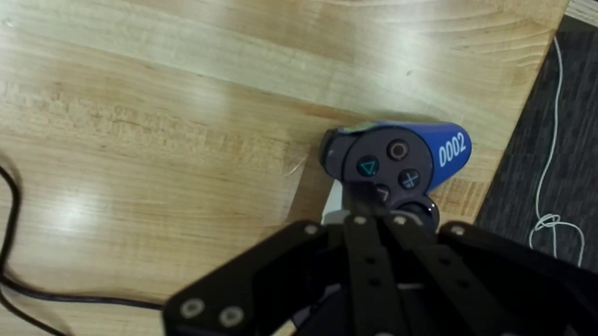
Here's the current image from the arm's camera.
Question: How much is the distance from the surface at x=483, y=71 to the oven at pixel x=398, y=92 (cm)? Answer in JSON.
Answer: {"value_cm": null}

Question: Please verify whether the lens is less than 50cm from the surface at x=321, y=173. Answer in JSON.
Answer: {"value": true}

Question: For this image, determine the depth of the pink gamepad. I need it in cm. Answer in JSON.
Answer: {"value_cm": null}

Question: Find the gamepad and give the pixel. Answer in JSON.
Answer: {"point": [396, 161]}

